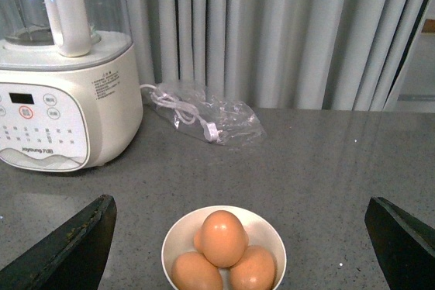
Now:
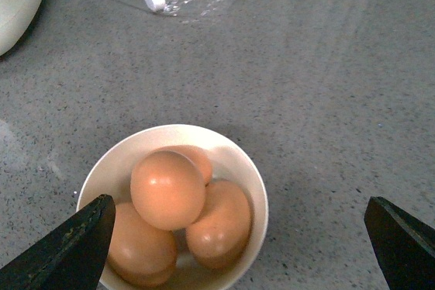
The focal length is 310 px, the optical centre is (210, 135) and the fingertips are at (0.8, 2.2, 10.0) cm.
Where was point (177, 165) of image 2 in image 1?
[230, 219]
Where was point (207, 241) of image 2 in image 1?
[244, 276]
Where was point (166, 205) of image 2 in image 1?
[221, 243]
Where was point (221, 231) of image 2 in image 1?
[254, 271]
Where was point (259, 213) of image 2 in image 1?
[280, 268]
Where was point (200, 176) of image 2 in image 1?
[243, 231]
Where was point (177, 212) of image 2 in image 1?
[227, 251]
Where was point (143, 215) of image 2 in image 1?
[204, 253]
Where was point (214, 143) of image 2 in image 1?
[250, 219]
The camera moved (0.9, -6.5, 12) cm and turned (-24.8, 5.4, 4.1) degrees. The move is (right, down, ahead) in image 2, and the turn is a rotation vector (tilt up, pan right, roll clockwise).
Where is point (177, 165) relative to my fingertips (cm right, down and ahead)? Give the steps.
Same point in image 1: (230, 219)
Lens distortion: small
With the camera's turn undone = (230, 219) rotated by (24.8, -5.4, -4.1) degrees = (201, 82)
Parallax in y = 82 - 165 = -83 px
Pixels from centre = 82 - 135 = -53 px
Depth = (focal length · move down - pixels from centre · move ahead) / parallax = (310 · (-6.5) - (-53) · 12) / (-83) = (-2015 - (-636)) / (-83) = -1379 / (-83) = 16.6 cm
Right of the camera = (x - centre x) · depth / focal length = (177 - 210) · 16.6 / 310 = -1.8 cm
Down from the camera = (y - centre y) · depth / focal length = (165 - 135) · 16.6 / 310 = 1.6 cm
From the fingertips = (right, down, depth) - fingertips = (-1.8, 1.6, 16.6) - (0.8, 2.2, 10.0) = (-2.6, -0.6, 6.6) cm
Between the fingers? no
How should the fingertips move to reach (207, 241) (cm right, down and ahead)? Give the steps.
Same point in image 1: (244, 276)
Lens distortion: small
With the camera's turn undone = (244, 276) rotated by (24.8, -5.4, -4.1) degrees = (217, 131)
Parallax in y = 131 - 241 = -110 px
Pixels from centre = 131 - 135 = -4 px
Depth = (focal length · move down - pixels from centre · move ahead) / parallax = (310 · (-6.5) - (-4) · 12) / (-110) = (-2015 - (-48)) / (-110) = -1967 / (-110) = 17.9 cm
Right of the camera = (x - centre x) · depth / focal length = (207 - 210) · 17.9 / 310 = -0.2 cm
Down from the camera = (y - centre y) · depth / focal length = (241 - 135) · 17.9 / 310 = 6.1 cm
From the fingertips = (right, down, depth) - fingertips = (-0.2, 6.1, 17.9) - (0.8, 2.2, 10.0) = (-1.0, 3.9, 7.9) cm
Between the fingers? no
